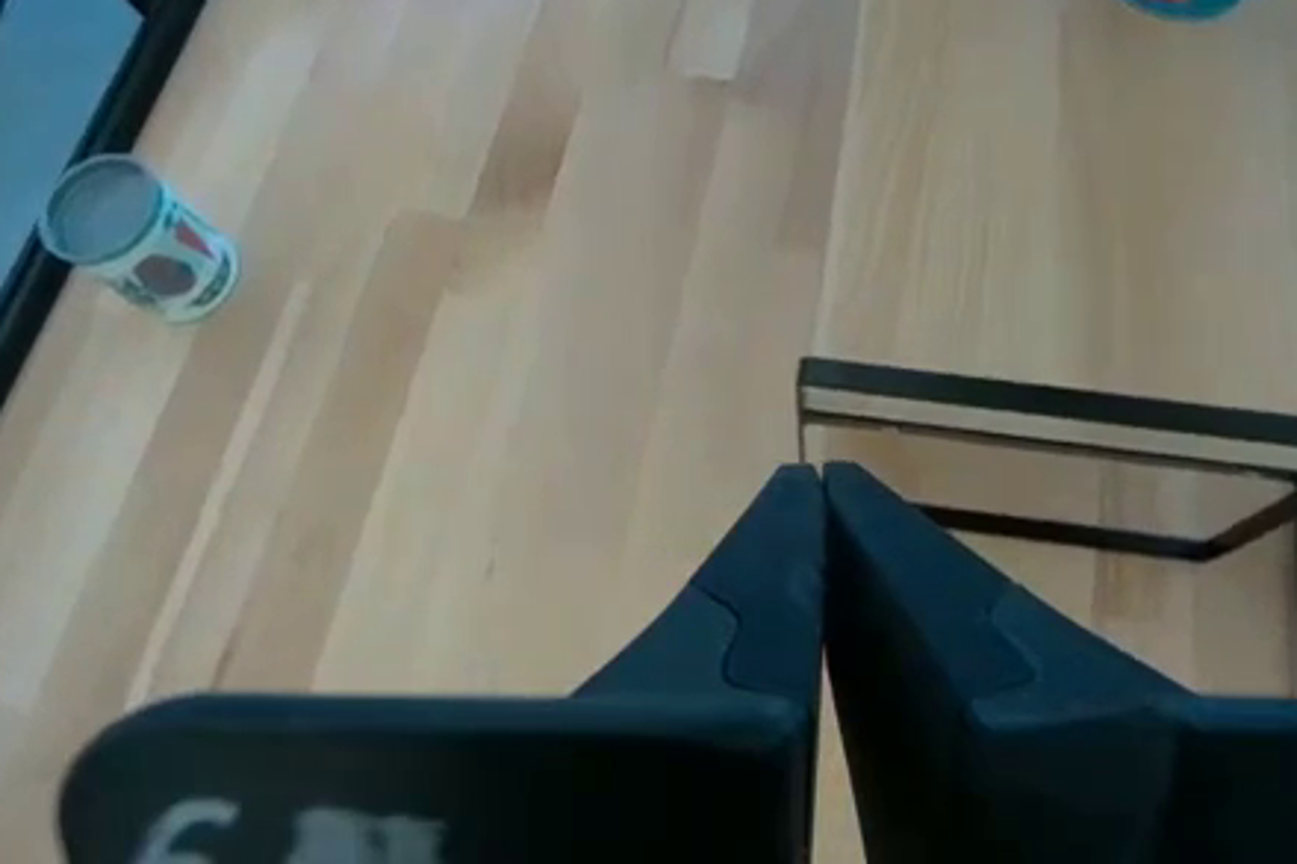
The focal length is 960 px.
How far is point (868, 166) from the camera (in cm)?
40.4
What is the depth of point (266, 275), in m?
0.580
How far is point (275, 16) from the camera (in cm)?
66.3
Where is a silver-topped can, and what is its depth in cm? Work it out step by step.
Location: (119, 228)
Endpoints: (113, 287), (172, 192)
Apparent size = sqrt((172 - 113)^2 + (287 - 192)^2) = 112 px
Physical size ≈ 6.1 cm
Depth = focal length * physical size / apparent size = 960 * 6.1 / 112 = 52.3 cm
